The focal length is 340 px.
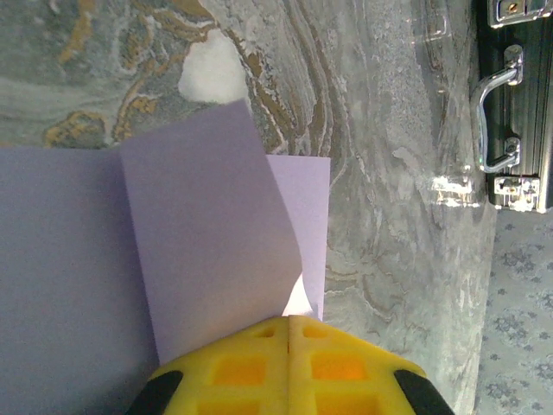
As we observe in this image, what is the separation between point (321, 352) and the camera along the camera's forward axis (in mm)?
70

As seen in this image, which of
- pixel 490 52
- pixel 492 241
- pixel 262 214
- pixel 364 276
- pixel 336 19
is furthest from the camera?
pixel 492 241

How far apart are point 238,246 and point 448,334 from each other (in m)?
0.30

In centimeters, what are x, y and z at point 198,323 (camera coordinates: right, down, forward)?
(-1.8, 2.5, 7.4)

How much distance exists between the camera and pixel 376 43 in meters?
0.14

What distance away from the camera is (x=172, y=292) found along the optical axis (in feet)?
0.23

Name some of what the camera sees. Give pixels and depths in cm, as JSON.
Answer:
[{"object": "lilac paper", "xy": [200, 233], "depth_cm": 7.4}]

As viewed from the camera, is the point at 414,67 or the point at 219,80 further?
the point at 414,67

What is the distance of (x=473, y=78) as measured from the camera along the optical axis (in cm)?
29.6

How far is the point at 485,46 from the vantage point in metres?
0.28

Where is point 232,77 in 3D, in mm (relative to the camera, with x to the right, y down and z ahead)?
(-11, -30, 79)

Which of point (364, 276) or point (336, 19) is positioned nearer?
point (336, 19)

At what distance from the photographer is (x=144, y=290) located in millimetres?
66

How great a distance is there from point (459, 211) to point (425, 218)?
105mm

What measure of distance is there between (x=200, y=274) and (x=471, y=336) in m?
0.47

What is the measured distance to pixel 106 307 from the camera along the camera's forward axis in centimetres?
6.0

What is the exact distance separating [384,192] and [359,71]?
0.06 meters

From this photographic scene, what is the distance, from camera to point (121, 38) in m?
0.06
